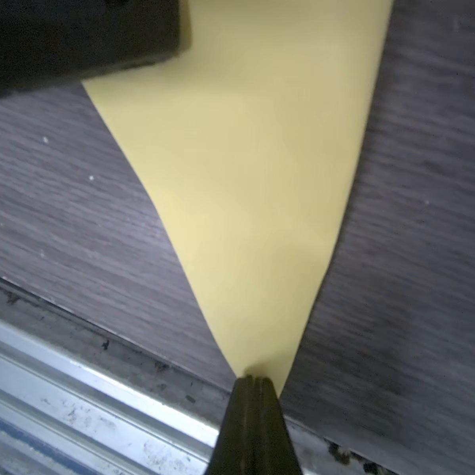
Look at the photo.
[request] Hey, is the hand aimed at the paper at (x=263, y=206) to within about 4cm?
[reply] No
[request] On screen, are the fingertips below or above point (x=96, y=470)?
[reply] Above
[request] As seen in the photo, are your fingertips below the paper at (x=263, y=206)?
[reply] Yes
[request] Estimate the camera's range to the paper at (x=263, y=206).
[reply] ~8cm
